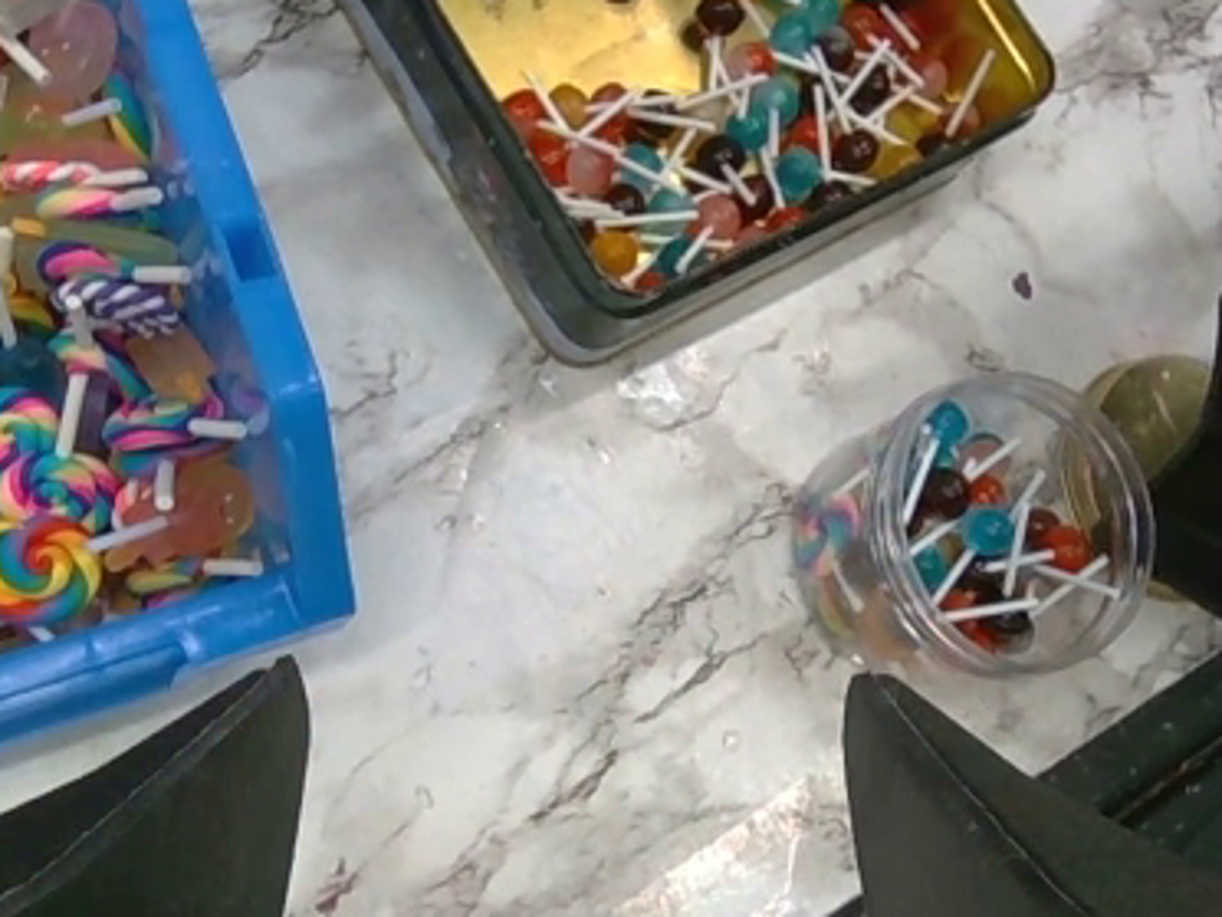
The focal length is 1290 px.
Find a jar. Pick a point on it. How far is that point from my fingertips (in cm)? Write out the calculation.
Where the fingertips would meet: pixel (573, 702), depth ≈ 14.9 cm
Jar: pixel (973, 537), depth ≈ 35.7 cm
Forward = object depth - fingertip depth = 35.7 - 14.9 = 20.8 cm
Right of the fingertips ≈ 10.2 cm
Down from the fingertips ≈ -1.9 cm
Straight-line distance = √(forward² + right² + down²) = √(20.8² + 10.2² + (-1.9)²) = 23.2 cm
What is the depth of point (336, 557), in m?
0.280
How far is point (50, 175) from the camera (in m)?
0.279
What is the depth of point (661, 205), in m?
0.382
